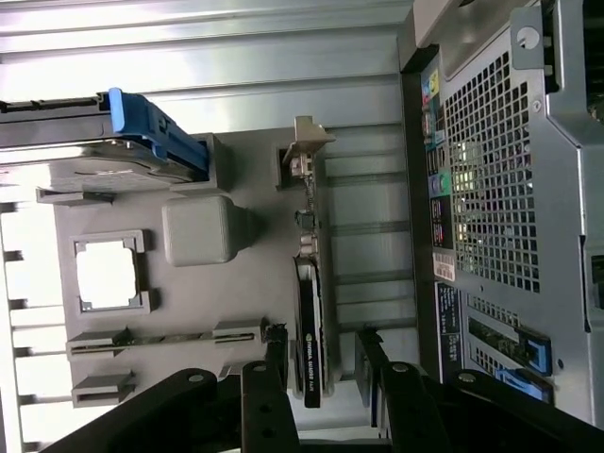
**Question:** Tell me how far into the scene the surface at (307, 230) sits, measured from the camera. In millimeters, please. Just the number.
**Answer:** 230

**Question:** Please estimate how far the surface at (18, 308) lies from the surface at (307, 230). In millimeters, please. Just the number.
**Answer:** 261

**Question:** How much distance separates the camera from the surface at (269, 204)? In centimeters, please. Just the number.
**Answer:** 29.5

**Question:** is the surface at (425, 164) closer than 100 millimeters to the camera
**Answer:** No.

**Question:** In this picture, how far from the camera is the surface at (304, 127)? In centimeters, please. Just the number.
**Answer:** 17.4

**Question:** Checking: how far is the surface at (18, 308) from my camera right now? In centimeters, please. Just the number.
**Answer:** 30.8

